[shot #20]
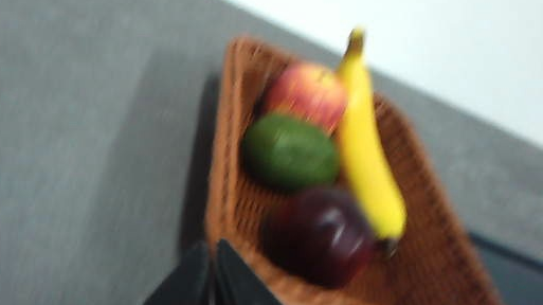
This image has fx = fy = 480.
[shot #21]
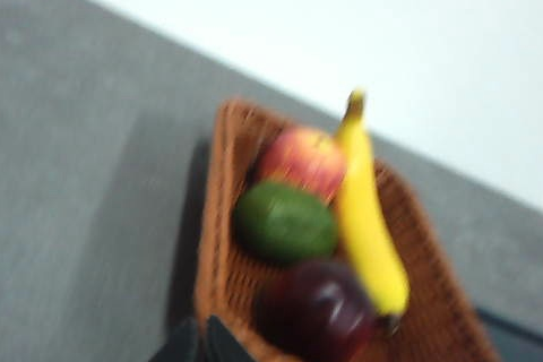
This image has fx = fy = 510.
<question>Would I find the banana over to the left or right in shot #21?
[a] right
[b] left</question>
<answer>a</answer>
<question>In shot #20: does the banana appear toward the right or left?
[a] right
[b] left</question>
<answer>a</answer>
